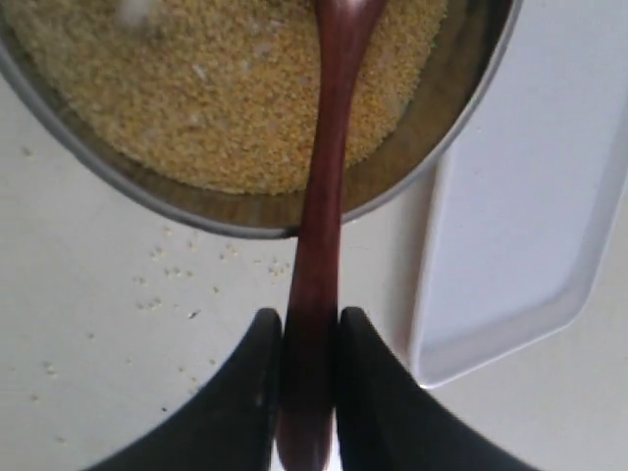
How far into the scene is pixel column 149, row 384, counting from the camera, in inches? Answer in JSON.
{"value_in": 7.7}
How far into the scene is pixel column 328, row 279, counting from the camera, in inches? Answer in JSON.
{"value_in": 4.3}
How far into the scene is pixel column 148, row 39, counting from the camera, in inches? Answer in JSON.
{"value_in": 4.3}
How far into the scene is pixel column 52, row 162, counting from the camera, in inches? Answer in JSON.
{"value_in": 5.8}
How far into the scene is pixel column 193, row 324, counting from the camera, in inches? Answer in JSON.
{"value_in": 7.8}
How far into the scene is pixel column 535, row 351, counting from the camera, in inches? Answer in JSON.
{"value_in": 15.0}
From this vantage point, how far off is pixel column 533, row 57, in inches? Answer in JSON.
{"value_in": 10.1}
